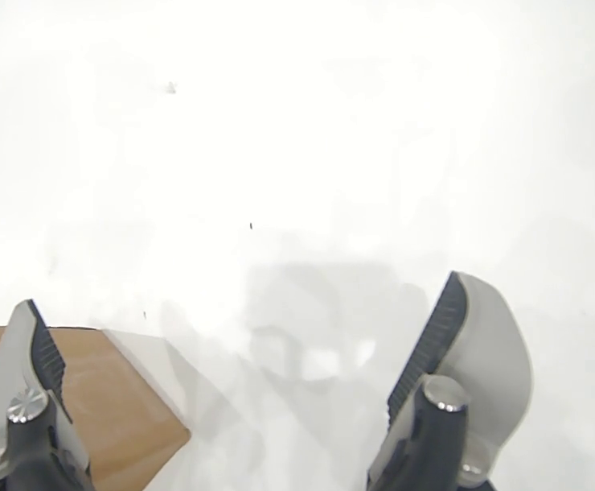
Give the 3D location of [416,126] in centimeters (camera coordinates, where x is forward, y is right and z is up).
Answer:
(20.3, 5.7, 5.6)

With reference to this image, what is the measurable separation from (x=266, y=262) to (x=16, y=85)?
0.244 metres

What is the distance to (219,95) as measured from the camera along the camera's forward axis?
0.746 ft

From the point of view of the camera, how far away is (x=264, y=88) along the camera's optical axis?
0.731ft

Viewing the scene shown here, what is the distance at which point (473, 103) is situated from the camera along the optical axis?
20.0 cm

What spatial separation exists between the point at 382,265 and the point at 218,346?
0.088m

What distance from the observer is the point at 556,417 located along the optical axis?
0.164 metres

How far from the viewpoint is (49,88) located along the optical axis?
0.842 feet

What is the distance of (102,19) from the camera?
0.260 metres

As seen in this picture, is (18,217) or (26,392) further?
(18,217)

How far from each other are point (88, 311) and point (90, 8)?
21.9 centimetres

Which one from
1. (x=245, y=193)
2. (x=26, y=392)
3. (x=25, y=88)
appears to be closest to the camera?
(x=26, y=392)

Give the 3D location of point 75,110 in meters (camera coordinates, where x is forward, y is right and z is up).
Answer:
(0.247, -0.147, 0.093)

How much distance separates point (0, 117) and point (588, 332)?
1.220ft

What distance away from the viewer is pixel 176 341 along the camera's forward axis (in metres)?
0.197

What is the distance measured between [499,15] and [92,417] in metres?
0.256

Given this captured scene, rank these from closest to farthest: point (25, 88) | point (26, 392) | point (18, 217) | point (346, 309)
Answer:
point (26, 392)
point (346, 309)
point (18, 217)
point (25, 88)

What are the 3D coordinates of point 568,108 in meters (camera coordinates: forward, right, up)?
(0.193, 0.117, 0.059)

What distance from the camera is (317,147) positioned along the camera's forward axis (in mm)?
209

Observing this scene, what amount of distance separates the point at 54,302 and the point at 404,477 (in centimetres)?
22.2

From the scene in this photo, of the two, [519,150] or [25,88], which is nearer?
[519,150]

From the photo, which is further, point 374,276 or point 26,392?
point 374,276

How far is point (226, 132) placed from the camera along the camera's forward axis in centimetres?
22.1
